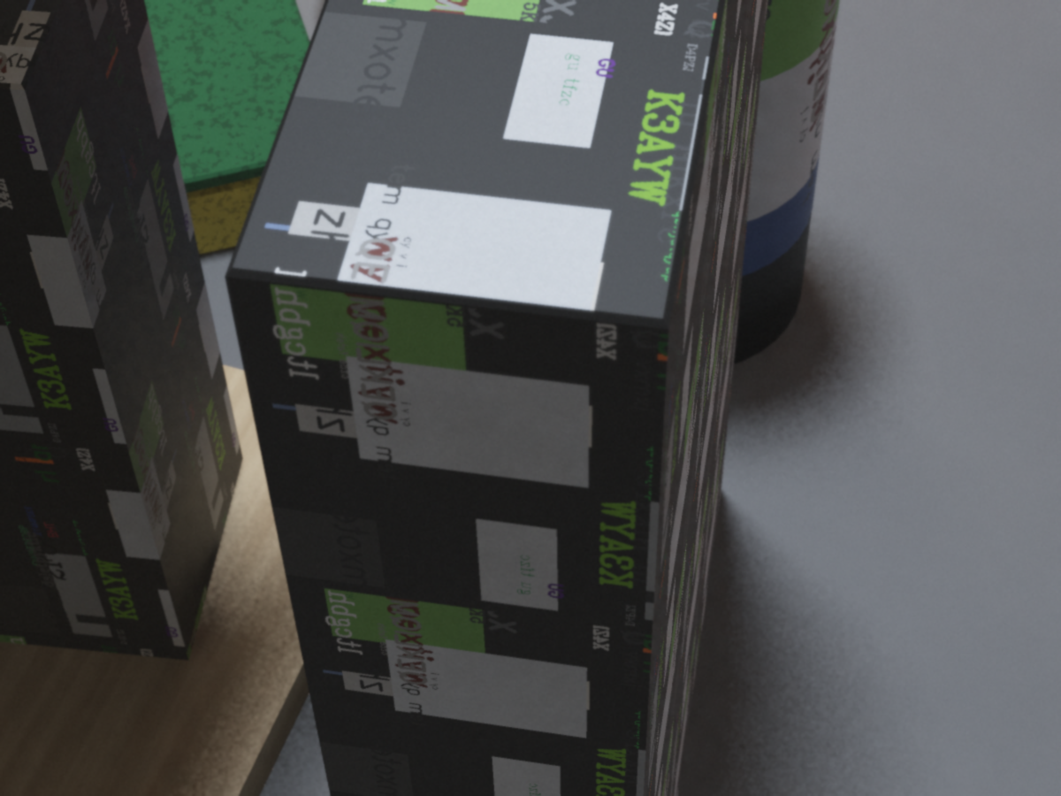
Question: Compare the depth of the spot at pixel 211,780 and the spot at pixel 620,173. Which is farther?
Answer: The spot at pixel 211,780

Question: Tell me how far it is between the spot at pixel 211,780 and the spot at pixel 26,391.
Answer: 12.0cm

Question: which one closer to camera, the spot at pixel 815,499 or the spot at pixel 26,391?
Answer: The spot at pixel 26,391

Question: How far from the spot at pixel 686,673 is the spot at pixel 484,679?
Answer: 17.6cm

